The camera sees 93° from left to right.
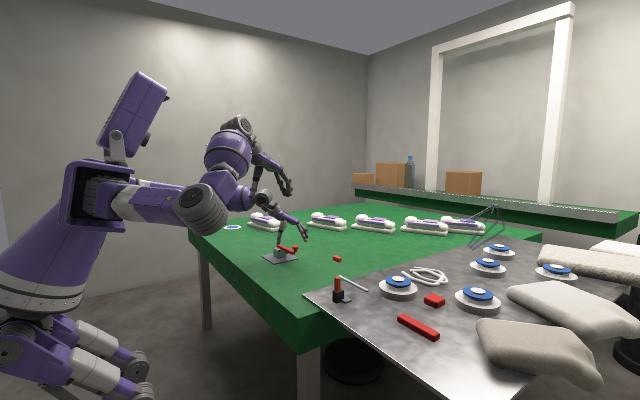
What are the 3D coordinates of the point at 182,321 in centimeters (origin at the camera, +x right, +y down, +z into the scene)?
(-104.5, 92.4, 231.7)

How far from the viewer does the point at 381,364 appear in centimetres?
176.6

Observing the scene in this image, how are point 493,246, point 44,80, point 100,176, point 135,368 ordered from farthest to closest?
point 44,80
point 493,246
point 135,368
point 100,176

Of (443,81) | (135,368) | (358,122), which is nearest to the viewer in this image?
(135,368)

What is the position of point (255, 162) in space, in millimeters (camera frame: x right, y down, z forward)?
(-191, -111, 900)

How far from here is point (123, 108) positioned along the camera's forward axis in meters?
0.915

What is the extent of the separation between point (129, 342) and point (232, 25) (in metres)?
2.970

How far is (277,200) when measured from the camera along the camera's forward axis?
11.985ft

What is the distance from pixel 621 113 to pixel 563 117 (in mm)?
343

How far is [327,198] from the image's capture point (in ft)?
13.375

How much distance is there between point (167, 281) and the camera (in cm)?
304.7

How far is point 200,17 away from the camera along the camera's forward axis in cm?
293.9

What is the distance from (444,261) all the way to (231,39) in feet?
9.847

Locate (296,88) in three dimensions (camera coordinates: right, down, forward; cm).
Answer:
(-27.9, -132.4, 361.7)

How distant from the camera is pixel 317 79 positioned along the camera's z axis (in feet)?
12.356

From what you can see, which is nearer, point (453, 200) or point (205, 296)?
point (205, 296)

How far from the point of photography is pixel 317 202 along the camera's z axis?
399.1 centimetres

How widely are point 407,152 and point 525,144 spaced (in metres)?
1.304

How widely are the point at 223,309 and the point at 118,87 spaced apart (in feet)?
6.912

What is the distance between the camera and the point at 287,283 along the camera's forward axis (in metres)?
1.134

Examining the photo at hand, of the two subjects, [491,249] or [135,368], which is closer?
[135,368]

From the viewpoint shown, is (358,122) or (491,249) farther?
(358,122)

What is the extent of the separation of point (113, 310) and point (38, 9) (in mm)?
2389
